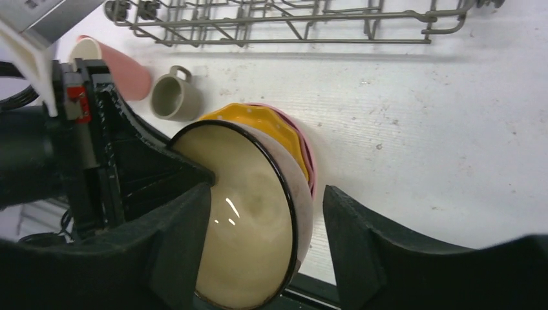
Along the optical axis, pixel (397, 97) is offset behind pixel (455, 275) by 11.0 inches.
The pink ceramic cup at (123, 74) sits 17.3 inches from the camera.
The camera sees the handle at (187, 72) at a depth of 17.2 inches.
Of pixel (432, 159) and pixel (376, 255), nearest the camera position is pixel (376, 255).
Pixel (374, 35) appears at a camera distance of 13.5 inches.
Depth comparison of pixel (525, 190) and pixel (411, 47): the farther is pixel (411, 47).
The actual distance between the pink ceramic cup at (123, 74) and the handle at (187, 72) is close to 4.0 inches.
